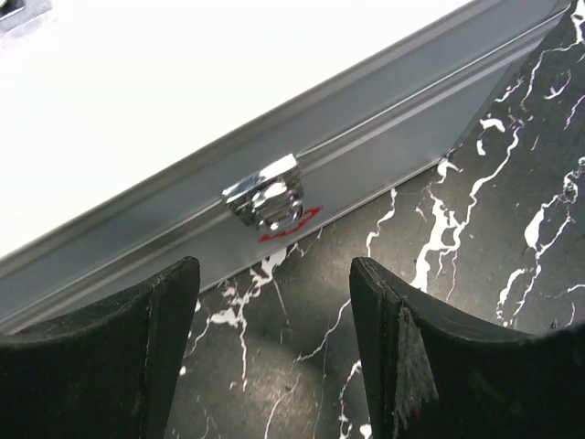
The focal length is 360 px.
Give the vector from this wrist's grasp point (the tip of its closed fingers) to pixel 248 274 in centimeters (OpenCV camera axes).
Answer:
(-2.3, 1.9, 9.8)

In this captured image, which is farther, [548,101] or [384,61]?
[548,101]

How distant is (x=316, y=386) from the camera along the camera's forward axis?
22.5cm

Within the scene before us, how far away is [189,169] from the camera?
0.102m

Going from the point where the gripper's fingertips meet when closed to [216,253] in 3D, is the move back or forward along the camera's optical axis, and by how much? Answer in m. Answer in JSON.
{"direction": "forward", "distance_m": 0.035}

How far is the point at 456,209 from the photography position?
0.787 ft

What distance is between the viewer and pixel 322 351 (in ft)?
0.754

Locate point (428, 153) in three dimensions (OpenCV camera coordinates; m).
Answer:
(0.080, -0.041, 0.213)

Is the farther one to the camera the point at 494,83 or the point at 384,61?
the point at 494,83

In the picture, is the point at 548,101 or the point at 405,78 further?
the point at 548,101

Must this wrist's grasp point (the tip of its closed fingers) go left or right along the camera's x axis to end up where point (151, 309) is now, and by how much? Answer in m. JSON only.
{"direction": "left", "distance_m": 0.030}

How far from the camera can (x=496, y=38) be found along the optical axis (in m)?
0.126

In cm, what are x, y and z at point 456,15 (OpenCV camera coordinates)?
(4.6, -5.9, 10.1)

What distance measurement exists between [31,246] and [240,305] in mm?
158

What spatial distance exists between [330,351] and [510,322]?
0.113 meters

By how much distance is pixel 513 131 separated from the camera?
9.73 inches

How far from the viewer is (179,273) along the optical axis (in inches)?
4.76

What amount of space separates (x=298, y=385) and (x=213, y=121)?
7.31 inches

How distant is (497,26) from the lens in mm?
118

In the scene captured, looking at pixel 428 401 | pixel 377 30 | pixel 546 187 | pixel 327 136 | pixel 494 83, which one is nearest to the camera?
pixel 428 401

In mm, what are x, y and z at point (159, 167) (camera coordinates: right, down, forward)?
(-36, -15, 96)

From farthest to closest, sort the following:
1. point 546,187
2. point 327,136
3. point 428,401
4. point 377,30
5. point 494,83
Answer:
point 546,187 → point 494,83 → point 327,136 → point 377,30 → point 428,401

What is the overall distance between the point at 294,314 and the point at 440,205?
0.122m

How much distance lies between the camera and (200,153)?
0.098 meters

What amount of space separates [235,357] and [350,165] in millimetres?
148

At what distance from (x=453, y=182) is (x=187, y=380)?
0.222 meters

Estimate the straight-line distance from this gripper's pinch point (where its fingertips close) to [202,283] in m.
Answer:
0.093
